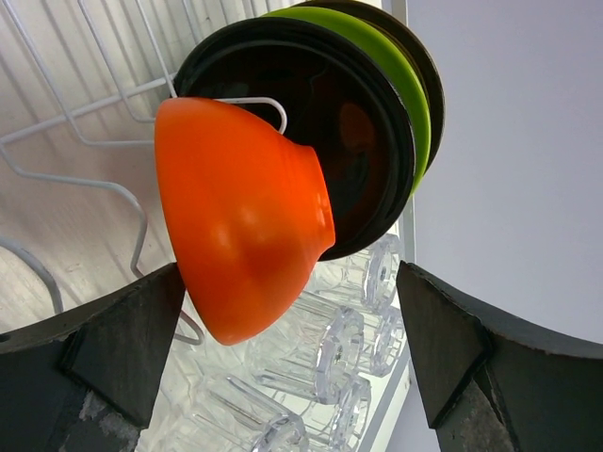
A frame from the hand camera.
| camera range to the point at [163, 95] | 225 mm |
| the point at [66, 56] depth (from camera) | 178 mm |
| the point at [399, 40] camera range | 217 mm |
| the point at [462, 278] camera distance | 698 mm |
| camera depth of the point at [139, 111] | 214 mm |
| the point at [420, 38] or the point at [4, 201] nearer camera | The point at [4, 201] |
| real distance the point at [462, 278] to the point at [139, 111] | 644 mm |
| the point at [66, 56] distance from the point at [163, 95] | 56 mm |
